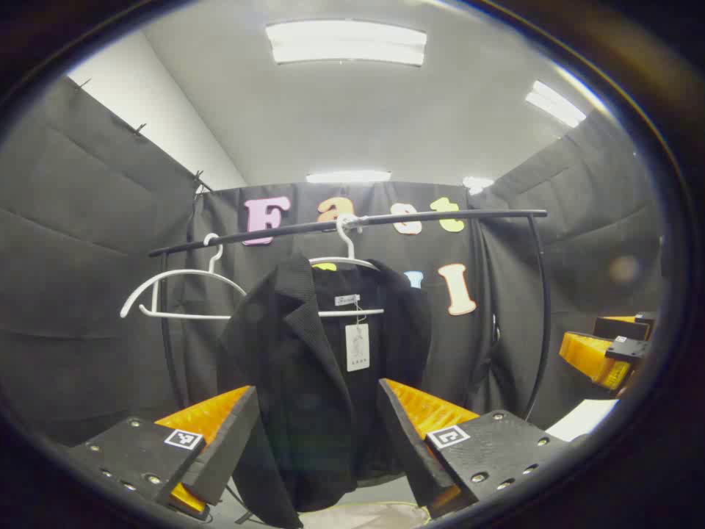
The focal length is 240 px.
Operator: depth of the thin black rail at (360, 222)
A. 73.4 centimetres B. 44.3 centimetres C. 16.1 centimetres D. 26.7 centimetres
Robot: B
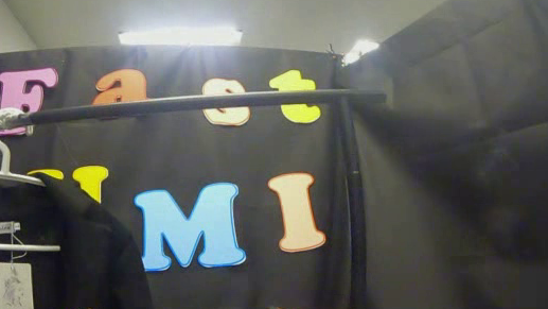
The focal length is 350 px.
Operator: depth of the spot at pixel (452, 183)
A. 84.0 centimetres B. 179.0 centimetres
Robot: A
